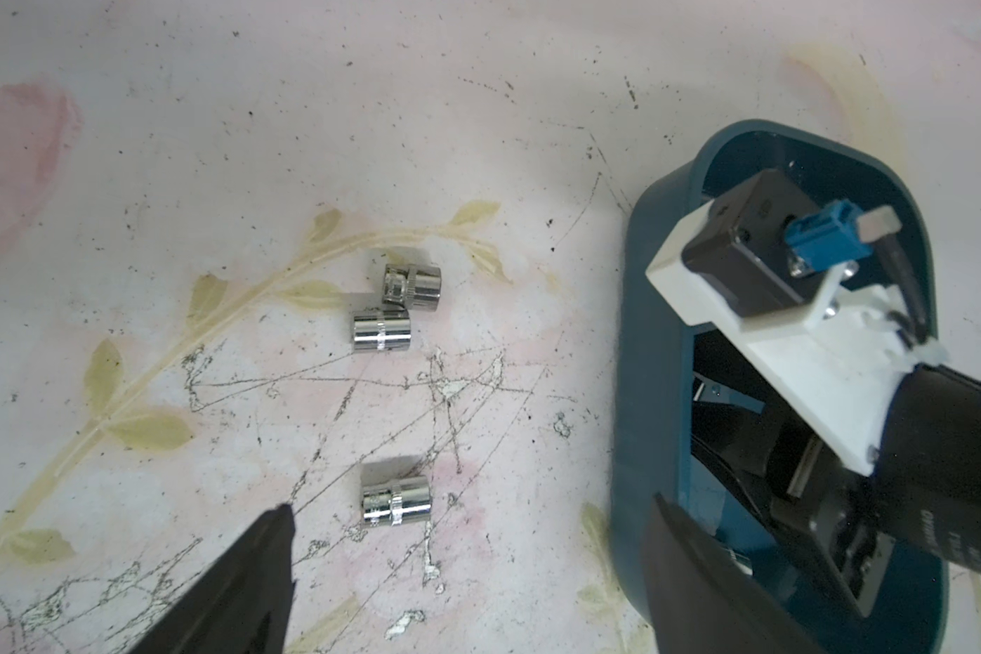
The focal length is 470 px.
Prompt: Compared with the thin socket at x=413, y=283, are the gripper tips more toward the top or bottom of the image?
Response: bottom

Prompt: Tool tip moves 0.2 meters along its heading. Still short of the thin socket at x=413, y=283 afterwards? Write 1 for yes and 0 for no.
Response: 0

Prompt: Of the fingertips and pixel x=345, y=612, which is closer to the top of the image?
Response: the fingertips

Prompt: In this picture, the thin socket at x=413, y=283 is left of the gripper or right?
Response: left

